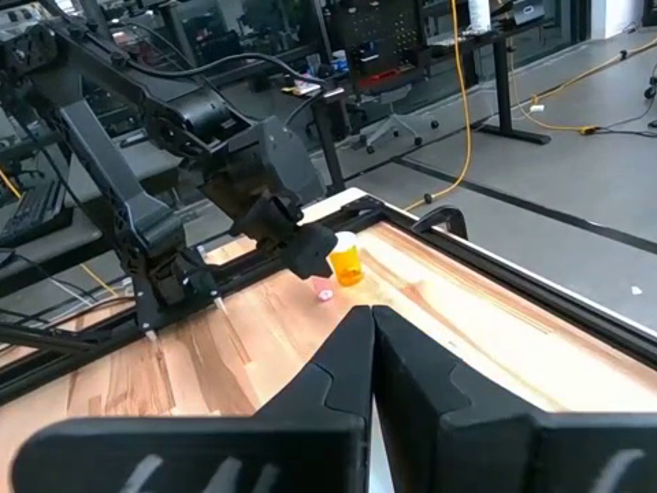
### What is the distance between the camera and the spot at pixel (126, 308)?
72 centimeters, roughly.

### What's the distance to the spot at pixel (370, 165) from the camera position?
It's 363 centimeters away.

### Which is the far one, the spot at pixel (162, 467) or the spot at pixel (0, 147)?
The spot at pixel (0, 147), I'd say.

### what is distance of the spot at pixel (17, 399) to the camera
Roughly 61 centimeters from the viewpoint.

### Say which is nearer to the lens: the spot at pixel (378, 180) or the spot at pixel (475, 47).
The closer one is the spot at pixel (475, 47).

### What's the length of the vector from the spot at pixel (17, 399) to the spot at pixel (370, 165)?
I'd say 324 centimeters.

